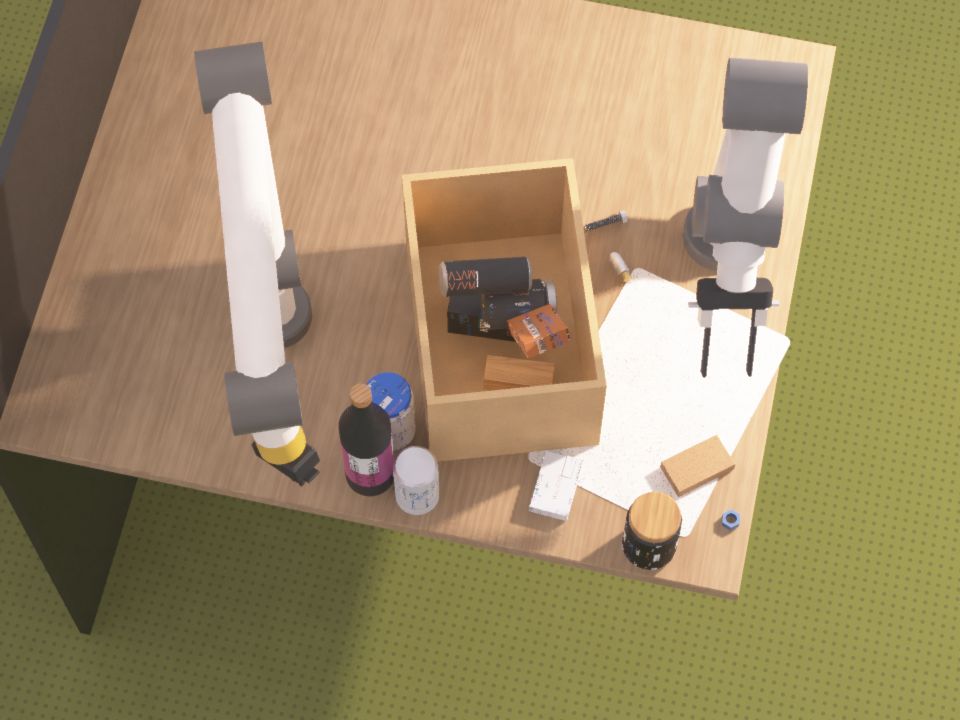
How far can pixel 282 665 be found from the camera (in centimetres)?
420.7

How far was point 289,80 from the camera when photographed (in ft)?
11.967

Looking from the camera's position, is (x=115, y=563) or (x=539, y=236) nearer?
(x=539, y=236)

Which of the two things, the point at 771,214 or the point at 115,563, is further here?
the point at 115,563

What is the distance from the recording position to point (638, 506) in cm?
319.6

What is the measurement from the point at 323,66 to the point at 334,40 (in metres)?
0.054

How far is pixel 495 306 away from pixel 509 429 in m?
0.188

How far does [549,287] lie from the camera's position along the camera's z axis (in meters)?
3.330

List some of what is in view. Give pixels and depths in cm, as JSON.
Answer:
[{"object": "can", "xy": [485, 276], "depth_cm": 326.9}, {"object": "block", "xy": [516, 373], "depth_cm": 338.1}]

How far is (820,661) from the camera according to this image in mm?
4211

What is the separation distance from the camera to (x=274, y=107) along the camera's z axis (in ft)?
11.896

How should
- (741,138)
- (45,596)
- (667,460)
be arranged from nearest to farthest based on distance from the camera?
(741,138) → (667,460) → (45,596)

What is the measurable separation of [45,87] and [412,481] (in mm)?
805

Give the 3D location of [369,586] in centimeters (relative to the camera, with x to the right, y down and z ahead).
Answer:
(-21.4, 43.9, 427.4)

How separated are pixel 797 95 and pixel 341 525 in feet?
5.738

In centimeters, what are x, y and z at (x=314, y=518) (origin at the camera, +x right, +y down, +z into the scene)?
(-32.5, 31.2, 433.2)

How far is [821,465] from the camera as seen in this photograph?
4.380 metres

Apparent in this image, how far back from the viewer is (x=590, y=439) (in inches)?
131.89
